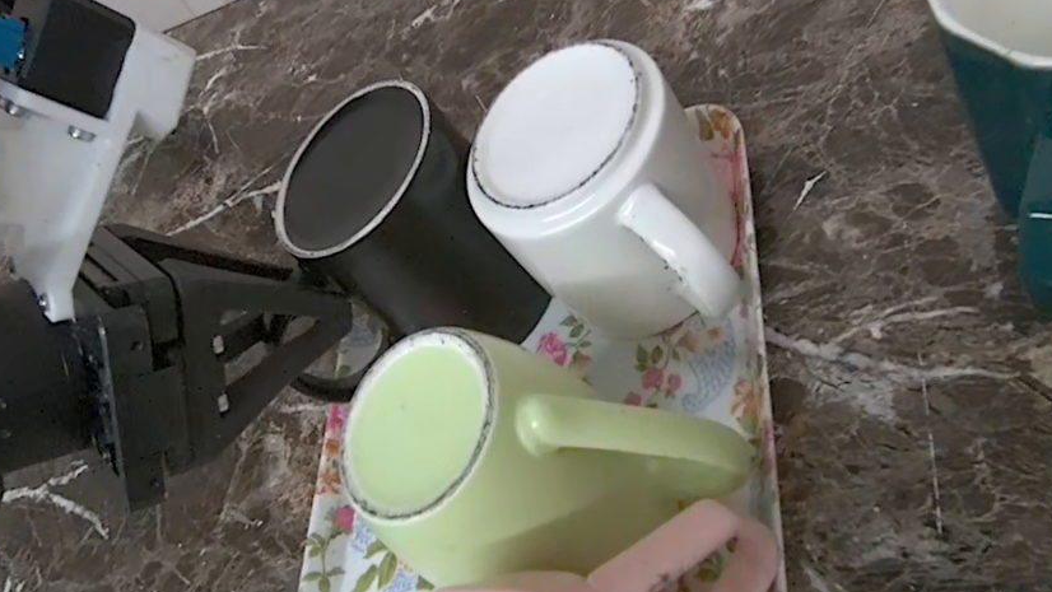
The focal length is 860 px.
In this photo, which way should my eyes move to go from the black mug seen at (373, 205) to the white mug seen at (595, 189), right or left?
right
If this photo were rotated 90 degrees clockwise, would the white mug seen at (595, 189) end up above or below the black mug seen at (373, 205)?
below
